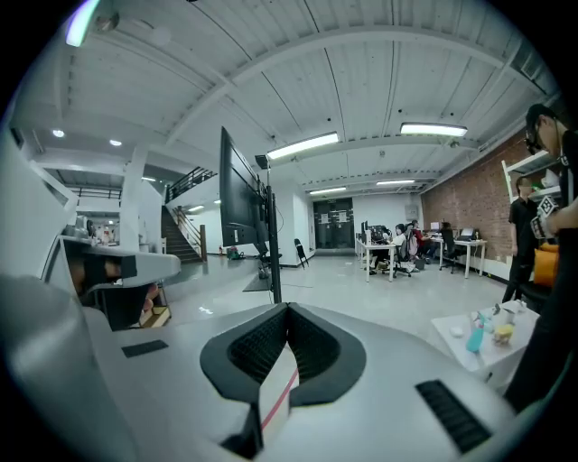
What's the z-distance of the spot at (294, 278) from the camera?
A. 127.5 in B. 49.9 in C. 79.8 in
A. 127.5 in
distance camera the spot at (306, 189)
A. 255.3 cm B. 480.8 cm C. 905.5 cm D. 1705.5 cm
B. 480.8 cm
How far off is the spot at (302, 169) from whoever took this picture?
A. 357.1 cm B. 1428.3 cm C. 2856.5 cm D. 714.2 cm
A. 357.1 cm
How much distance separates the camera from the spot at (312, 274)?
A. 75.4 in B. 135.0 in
B. 135.0 in
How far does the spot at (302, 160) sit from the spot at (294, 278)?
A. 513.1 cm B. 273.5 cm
B. 273.5 cm
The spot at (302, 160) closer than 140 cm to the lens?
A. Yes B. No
B. No
